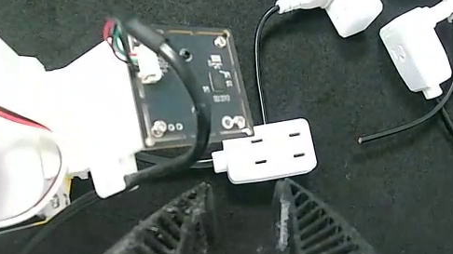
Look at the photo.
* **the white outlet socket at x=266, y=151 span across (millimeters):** 31
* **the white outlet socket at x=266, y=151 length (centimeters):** 5.7
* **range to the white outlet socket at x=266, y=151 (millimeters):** 236
